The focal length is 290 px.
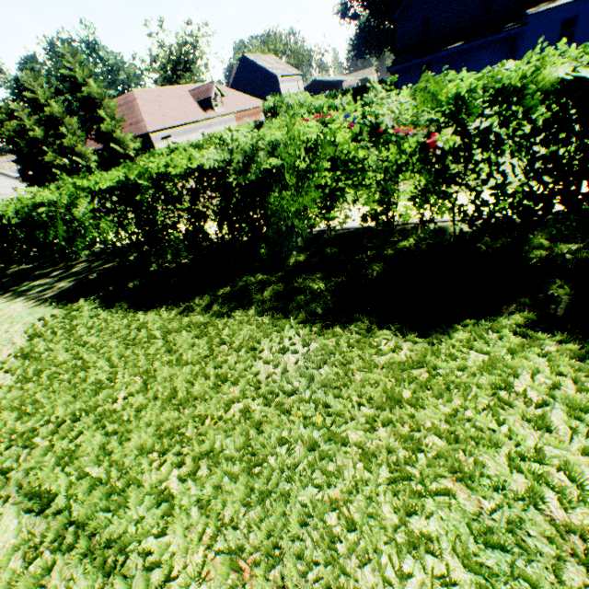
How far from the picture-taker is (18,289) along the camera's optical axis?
23.0ft

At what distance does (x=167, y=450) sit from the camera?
225 centimetres

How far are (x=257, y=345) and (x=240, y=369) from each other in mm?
330

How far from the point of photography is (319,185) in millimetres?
7828

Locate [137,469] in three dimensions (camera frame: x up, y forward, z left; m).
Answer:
(-1.30, 2.19, 1.16)

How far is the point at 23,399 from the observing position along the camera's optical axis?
126 inches

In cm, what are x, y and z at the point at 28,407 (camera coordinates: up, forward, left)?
(-117, 305, 276)

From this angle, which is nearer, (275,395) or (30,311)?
(275,395)

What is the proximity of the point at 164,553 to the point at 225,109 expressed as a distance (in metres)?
45.8

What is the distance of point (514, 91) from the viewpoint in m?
2.51

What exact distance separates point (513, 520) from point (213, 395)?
2137mm

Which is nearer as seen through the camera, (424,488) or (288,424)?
(424,488)

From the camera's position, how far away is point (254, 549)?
1.60m

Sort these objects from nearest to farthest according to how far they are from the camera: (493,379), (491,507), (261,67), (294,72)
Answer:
1. (491,507)
2. (493,379)
3. (261,67)
4. (294,72)

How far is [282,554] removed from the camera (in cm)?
154

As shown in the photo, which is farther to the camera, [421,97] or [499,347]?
[421,97]

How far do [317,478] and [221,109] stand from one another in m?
44.5

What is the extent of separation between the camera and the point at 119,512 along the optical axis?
1878 millimetres

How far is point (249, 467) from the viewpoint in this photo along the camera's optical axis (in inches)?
76.4

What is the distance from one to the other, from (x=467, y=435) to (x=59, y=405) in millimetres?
3598

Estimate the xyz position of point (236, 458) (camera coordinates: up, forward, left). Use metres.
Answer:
(-1.15, 2.07, 0.41)

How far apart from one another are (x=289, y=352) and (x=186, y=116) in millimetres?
38553

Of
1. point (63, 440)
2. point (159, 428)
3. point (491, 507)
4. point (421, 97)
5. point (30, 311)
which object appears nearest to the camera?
point (491, 507)
